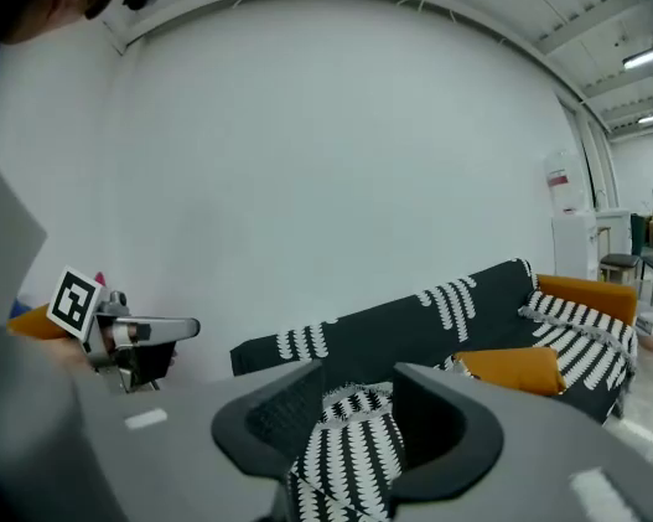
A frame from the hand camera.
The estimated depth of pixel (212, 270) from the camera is 71 cm.
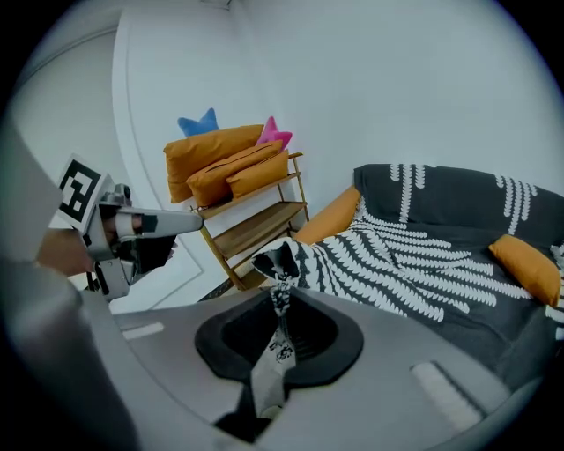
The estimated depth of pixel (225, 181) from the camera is 55 cm.
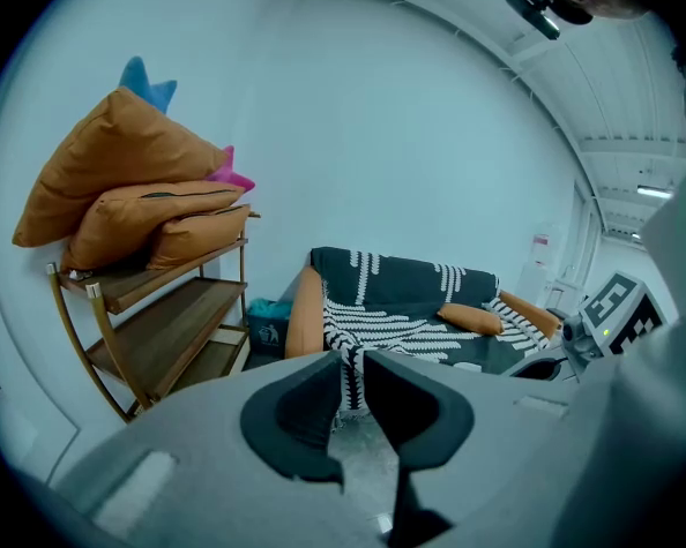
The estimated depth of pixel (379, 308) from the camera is 97 cm.
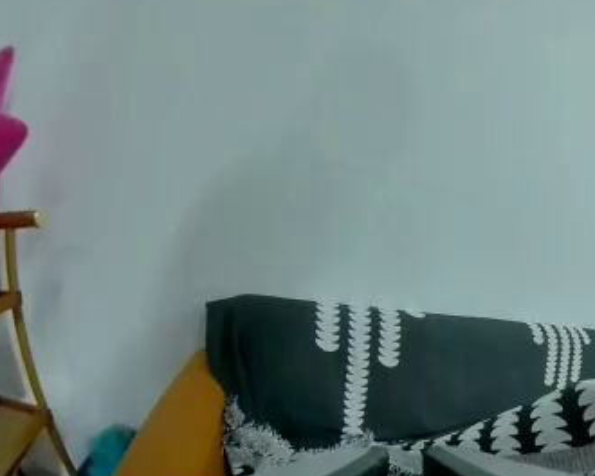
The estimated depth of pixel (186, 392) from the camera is 41 cm.
